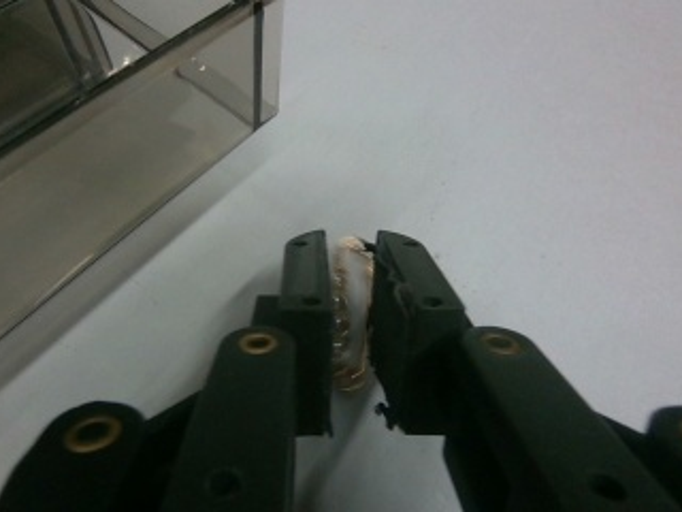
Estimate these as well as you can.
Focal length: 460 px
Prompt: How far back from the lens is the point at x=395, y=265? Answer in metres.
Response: 0.086 m.

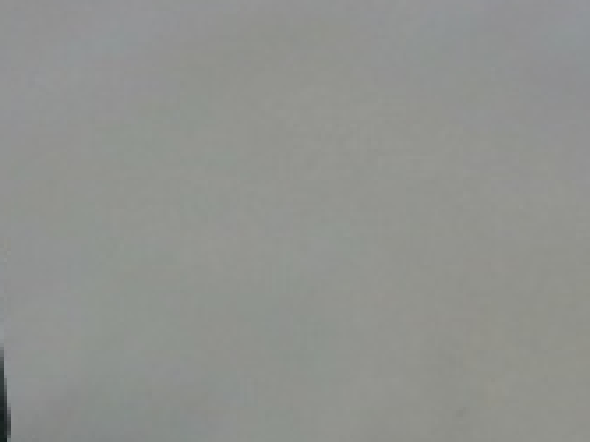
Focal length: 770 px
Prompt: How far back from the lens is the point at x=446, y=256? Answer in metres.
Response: 0.280 m.

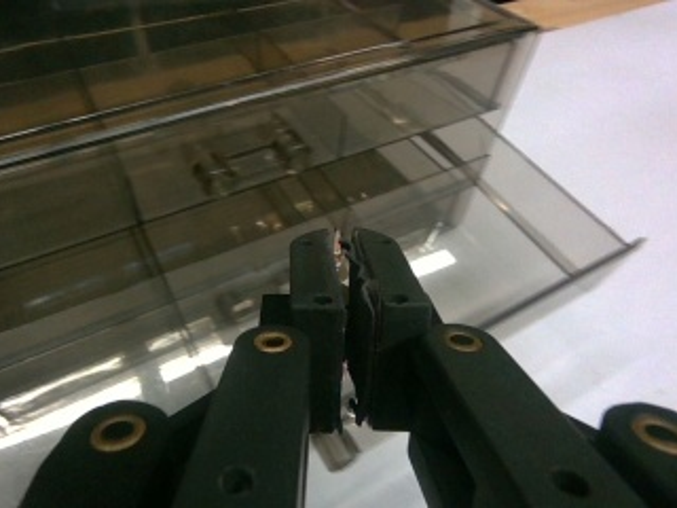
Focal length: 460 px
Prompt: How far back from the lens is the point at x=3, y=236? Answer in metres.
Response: 0.113 m.

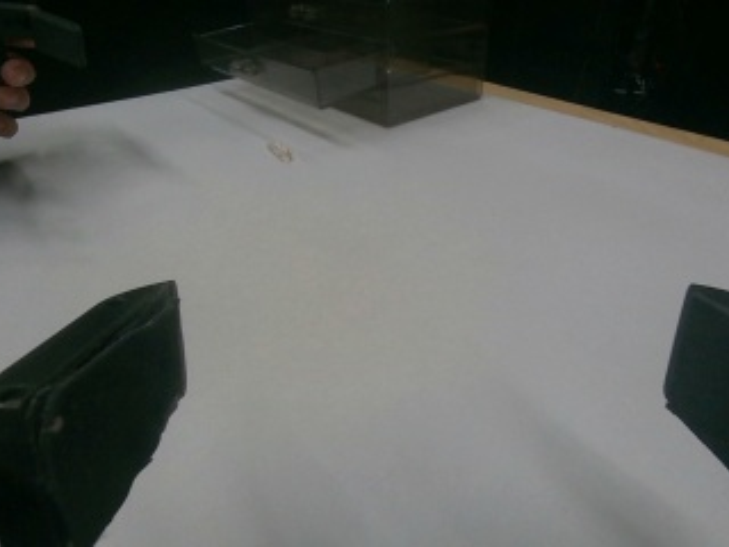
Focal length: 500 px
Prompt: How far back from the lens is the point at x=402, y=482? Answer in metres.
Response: 0.165 m.

